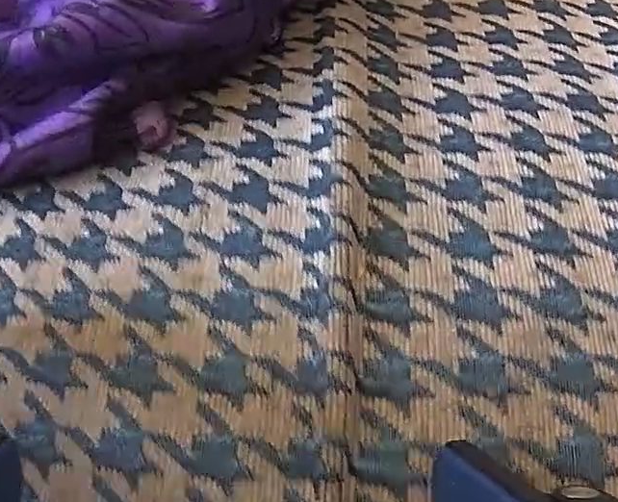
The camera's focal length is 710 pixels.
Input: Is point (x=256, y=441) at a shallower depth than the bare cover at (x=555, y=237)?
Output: Yes
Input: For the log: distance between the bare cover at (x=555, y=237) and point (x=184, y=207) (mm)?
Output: That's roughly 114 mm.
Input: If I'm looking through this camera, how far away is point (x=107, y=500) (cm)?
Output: I'd estimate 16.4 cm.
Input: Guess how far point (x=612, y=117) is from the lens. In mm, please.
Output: Close to 236 mm.
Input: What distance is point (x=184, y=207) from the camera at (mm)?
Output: 224 mm from the camera.
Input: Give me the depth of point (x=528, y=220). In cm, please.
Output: 20.8 cm, roughly.
